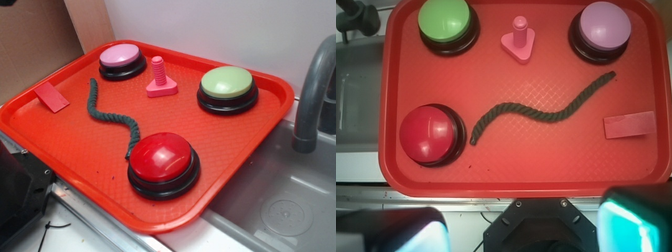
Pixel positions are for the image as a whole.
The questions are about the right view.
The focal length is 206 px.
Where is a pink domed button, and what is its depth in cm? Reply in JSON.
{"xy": [603, 25], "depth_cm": 26.4}
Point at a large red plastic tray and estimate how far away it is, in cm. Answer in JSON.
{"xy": [528, 174], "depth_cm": 28.5}
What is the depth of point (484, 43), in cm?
29.1
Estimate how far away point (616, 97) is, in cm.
29.4
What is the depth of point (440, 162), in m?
0.263
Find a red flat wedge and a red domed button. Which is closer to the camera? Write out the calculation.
Red flat wedge: pixel (630, 124), depth ≈ 28.1 cm
Red domed button: pixel (430, 133), depth ≈ 24.3 cm
Compare the depths: 24.3 < 28.1
Closer to the camera: red domed button
